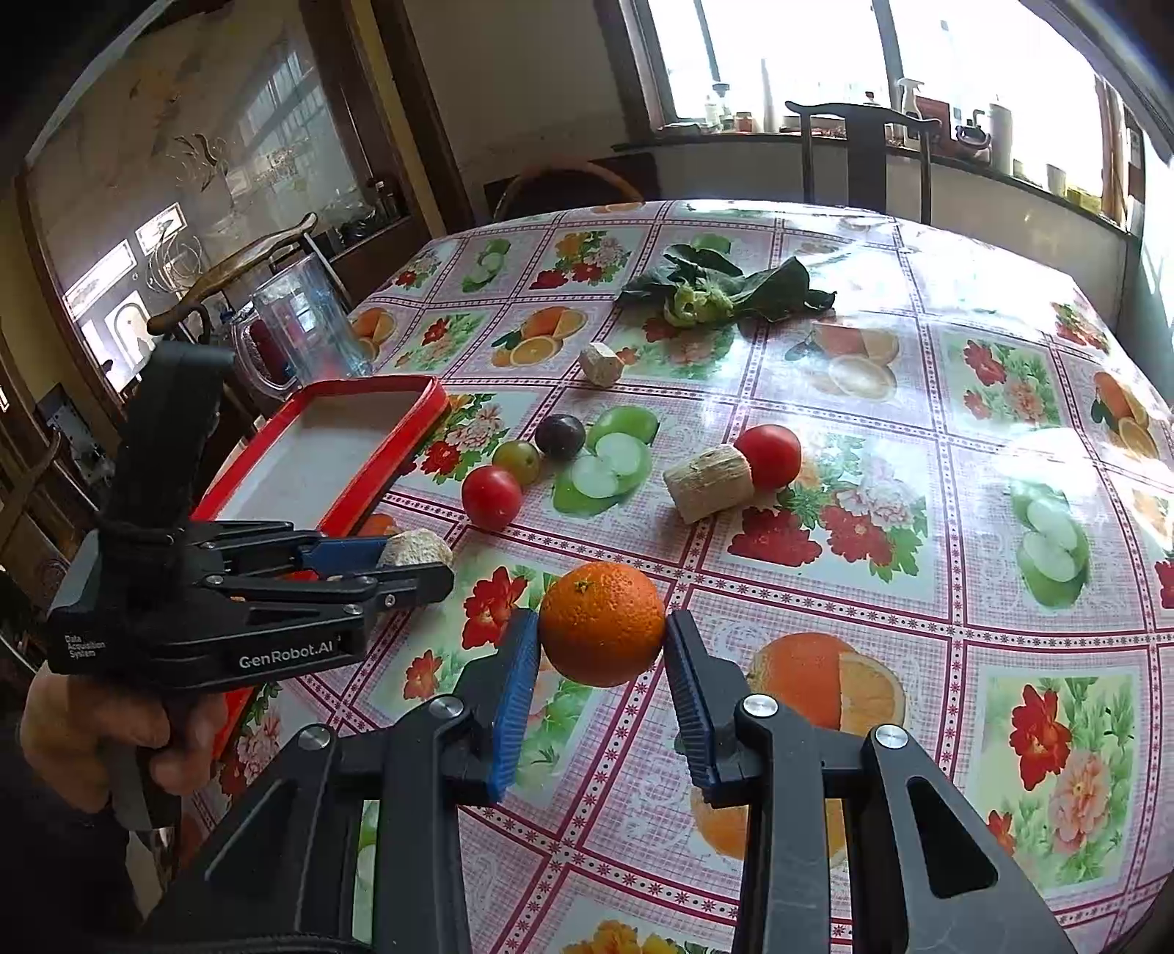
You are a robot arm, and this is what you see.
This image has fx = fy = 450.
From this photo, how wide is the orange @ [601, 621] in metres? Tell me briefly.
Close to 0.033 m.

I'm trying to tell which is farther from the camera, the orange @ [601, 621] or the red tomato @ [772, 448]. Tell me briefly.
My answer is the red tomato.

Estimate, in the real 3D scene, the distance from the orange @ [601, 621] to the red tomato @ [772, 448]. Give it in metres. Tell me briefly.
Just about 0.126 m.

